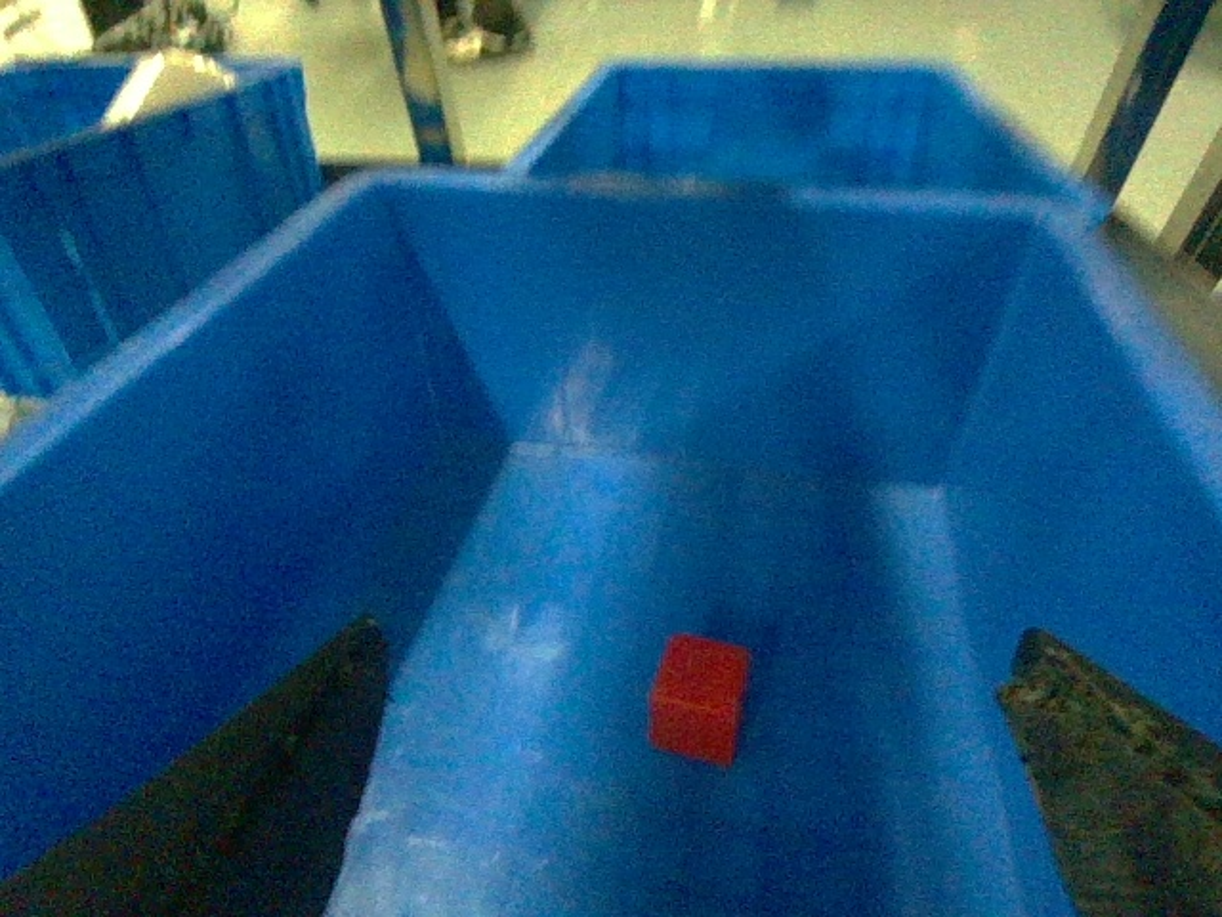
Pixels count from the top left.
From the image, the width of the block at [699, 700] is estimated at 4 cm.
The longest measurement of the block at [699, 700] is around 5 cm.
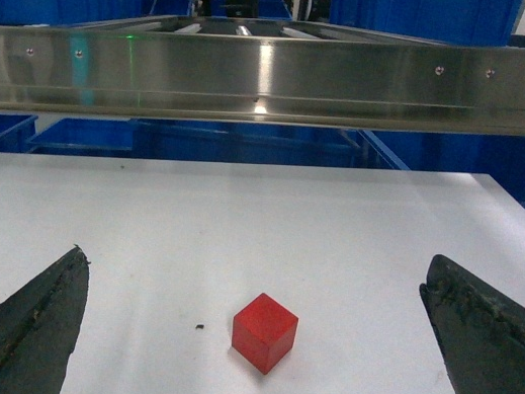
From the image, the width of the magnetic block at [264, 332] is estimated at 4 cm.
